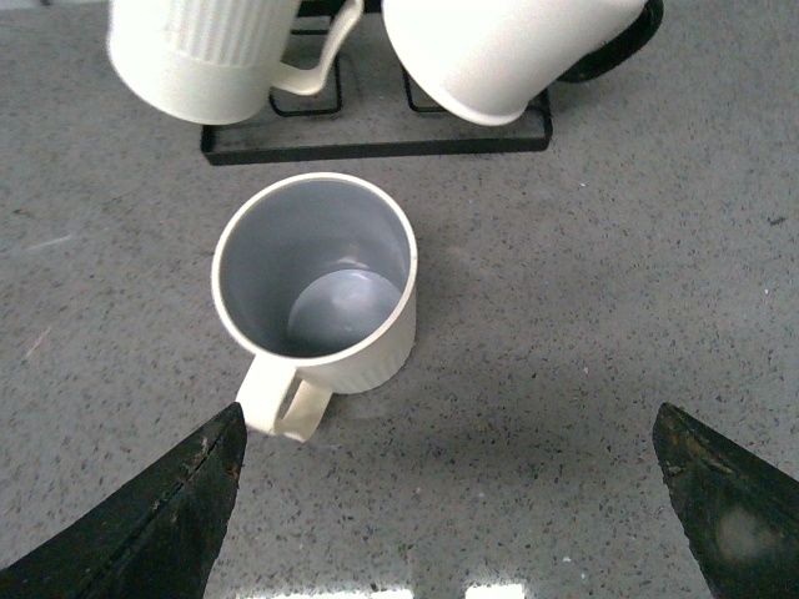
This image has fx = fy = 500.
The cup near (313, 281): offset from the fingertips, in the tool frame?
left by 0.060m, then down by 0.066m, then forward by 0.188m
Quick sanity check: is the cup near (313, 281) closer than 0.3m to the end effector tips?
yes
